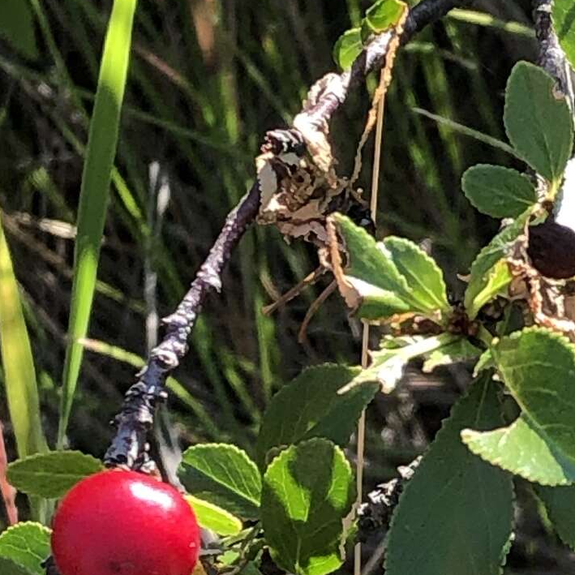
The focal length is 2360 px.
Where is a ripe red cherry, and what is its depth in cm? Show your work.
Pixel: (126, 538)
Edge pixels: (54, 517), (195, 561)
Size in the image = √((195 - 54)² + (561 - 517)²) = 148 px
True size ≈ 1.3 cm
Depth = focal length × true size / size in the image = 2360 × 1.3 / 148 = 20.7 cm
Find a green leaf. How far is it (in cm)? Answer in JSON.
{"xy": [451, 528], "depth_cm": 23.1}
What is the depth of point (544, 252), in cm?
21.8
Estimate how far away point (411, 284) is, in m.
0.23
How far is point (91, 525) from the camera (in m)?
0.21
